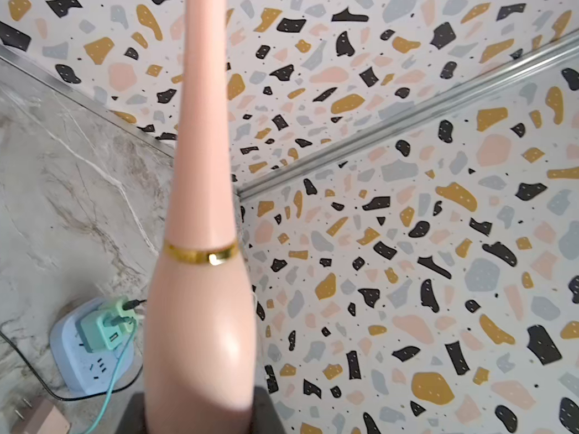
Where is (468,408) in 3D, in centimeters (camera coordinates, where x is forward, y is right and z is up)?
(78.4, 29.9, -31.5)

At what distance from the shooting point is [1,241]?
36.8cm

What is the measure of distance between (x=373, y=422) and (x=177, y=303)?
0.859 m

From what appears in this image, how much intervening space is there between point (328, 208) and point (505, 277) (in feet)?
1.128

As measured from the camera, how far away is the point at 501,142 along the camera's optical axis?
0.861 meters

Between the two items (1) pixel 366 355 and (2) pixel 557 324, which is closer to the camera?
(2) pixel 557 324

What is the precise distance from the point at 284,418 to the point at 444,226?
0.512 meters

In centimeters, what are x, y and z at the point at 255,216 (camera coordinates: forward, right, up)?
(101.5, -9.9, 0.1)

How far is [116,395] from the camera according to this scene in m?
0.464

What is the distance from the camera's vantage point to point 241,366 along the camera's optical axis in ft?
0.229

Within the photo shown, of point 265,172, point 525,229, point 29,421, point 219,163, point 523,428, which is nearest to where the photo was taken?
point 219,163

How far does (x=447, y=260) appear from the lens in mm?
850

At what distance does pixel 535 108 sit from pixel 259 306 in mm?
673

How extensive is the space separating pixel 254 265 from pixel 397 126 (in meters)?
0.448

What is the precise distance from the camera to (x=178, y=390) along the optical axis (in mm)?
66

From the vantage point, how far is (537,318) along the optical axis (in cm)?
78.6

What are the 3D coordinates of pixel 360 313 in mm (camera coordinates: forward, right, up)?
(878, 138, -192)

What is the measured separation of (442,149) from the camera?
2.935ft

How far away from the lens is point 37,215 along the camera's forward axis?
1.381 feet

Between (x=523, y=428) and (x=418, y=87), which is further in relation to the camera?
(x=418, y=87)

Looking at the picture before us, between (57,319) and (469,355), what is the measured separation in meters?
0.721

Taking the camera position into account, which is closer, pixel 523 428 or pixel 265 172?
pixel 523 428

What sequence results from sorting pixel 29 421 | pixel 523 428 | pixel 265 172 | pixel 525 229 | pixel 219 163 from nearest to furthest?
1. pixel 219 163
2. pixel 29 421
3. pixel 523 428
4. pixel 525 229
5. pixel 265 172
